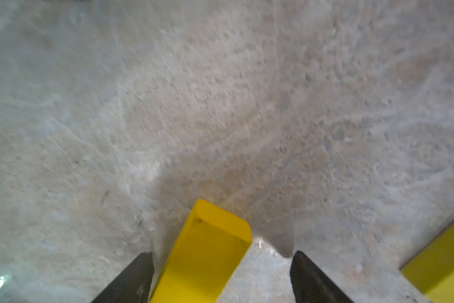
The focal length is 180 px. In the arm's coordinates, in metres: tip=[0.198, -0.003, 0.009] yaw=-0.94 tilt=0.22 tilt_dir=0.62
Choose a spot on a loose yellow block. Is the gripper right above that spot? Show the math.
Loose yellow block: pixel (205, 260)
Where the gripper would land: (221, 257)
Error right in the image ≈ -0.008 m
Error up in the image ≈ 0.010 m
Image right, in the arm's axes = (cos(yaw), sin(yaw)) = (cos(-0.94), sin(-0.94)) = (0.590, -0.808)
Image up, in the arm's axes = (-sin(yaw), cos(yaw)) = (0.808, 0.590)
Move = error right × image right + error up × image up = -0.008 × (0.590, -0.808) + 0.010 × (0.808, 0.590) = (0.003, 0.012) m
Target = tip + move = (0.198, -0.003) + (0.003, 0.012) = (0.201, 0.009) m
Distance to move = √(0.003² + 0.012²) = 0.012 m
Lined up (within 0.02 m)? 0.012 < 0.02, so yes
